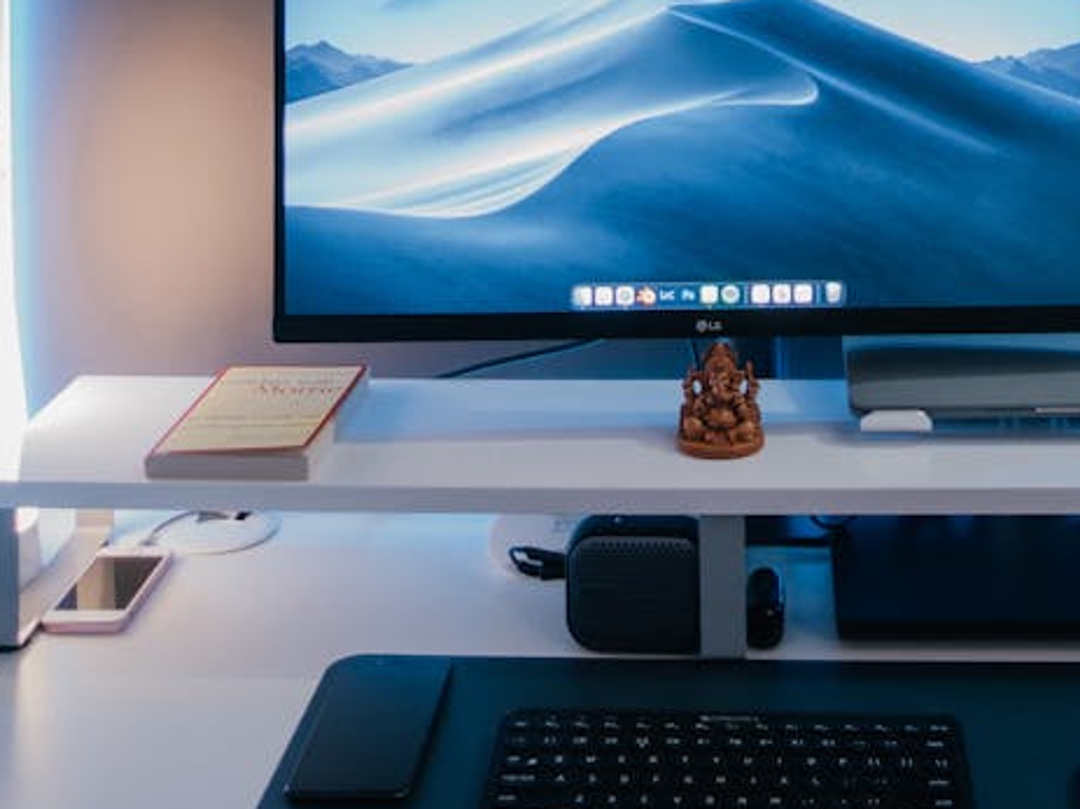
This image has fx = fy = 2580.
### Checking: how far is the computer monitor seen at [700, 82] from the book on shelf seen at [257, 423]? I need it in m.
0.383 m

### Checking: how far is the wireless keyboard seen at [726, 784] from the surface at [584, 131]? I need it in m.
0.468 m

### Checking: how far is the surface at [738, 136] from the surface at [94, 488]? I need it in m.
0.492 m

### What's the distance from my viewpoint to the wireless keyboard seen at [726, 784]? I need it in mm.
1533 mm

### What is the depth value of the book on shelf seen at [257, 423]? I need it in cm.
176.7 cm

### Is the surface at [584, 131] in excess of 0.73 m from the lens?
yes

